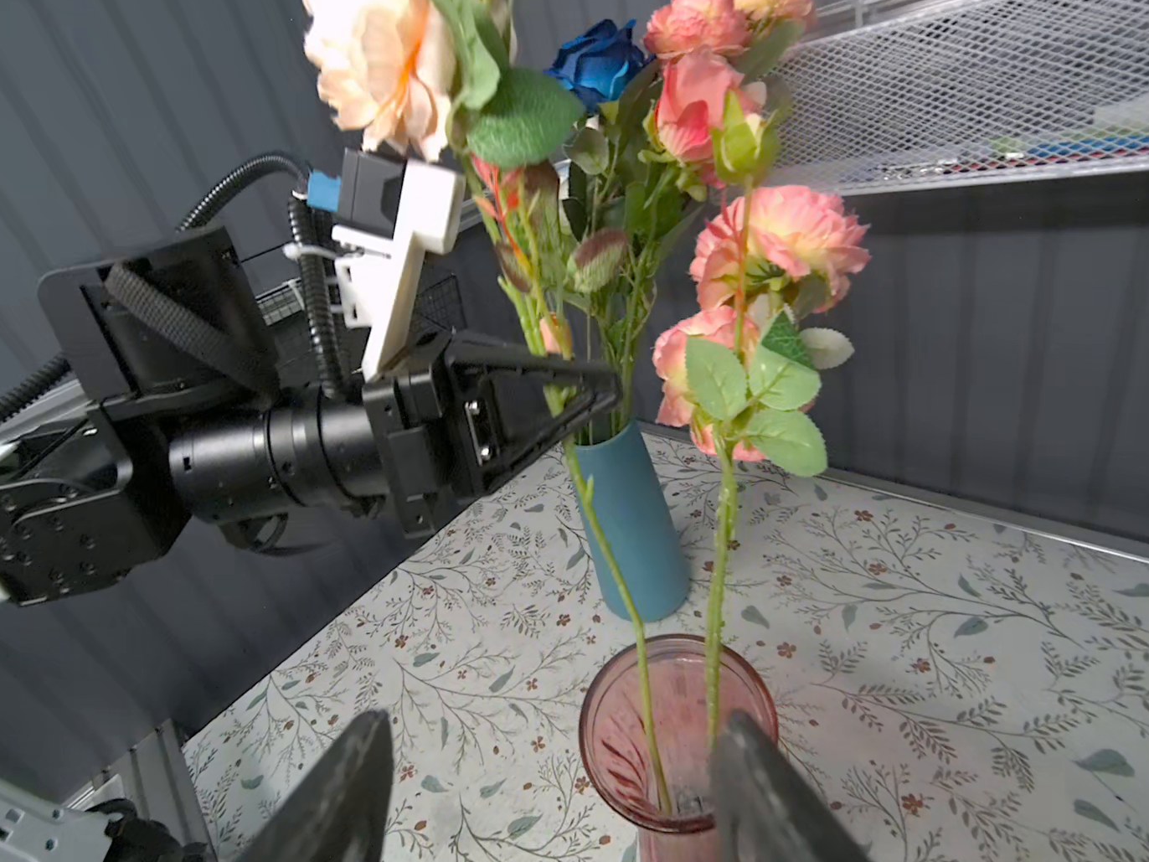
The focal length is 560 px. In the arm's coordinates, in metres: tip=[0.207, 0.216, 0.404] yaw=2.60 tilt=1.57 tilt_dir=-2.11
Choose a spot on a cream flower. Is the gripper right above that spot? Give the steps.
Cream flower: at (370, 43)
Going straight down, the gripper lands: below the picture
Offset right in the picture ≈ -0.030 m
Offset up in the picture ≈ 0.169 m
Picture right, in the arm's axes = (cos(yaw), sin(yaw)) = (cos(2.60), sin(2.60)) = (-0.857, 0.516)
Picture up, in the arm's axes = (-sin(yaw), cos(yaw)) = (-0.516, -0.857)
Move = offset right × picture right + offset up × picture up = -0.030 × (-0.857, 0.516) + 0.169 × (-0.516, -0.857) = (-0.061, -0.160) m
Target = tip + move = (0.207, 0.216) + (-0.061, -0.160) = (0.146, 0.056) m
Distance to move = √((-0.061)² + (-0.160)²) = 0.171 m
Lined up (within 0.02 m)? 0.171 ≥ 0.02, so no
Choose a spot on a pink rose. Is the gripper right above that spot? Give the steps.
Pink rose: at (780, 235)
Going straight down, the gripper lands: below the picture
Offset right in the picture ≈ 0.109 m
Offset up in the picture ≈ 0.190 m
Picture right, in the arm's axes = (cos(yaw), sin(yaw)) = (cos(2.60), sin(2.60)) = (-0.857, 0.516)
Picture up, in the arm's axes = (-sin(yaw), cos(yaw)) = (-0.516, -0.857)
Move = offset right × picture right + offset up × picture up = 0.109 × (-0.857, 0.516) + 0.190 × (-0.516, -0.857) = (-0.191, -0.107) m
Target = tip + move = (0.207, 0.216) + (-0.191, -0.107) = (0.016, 0.109) m
Distance to move = √((-0.191)² + (-0.107)²) = 0.219 m
Lined up (within 0.02 m)? 0.219 ≥ 0.02, so no
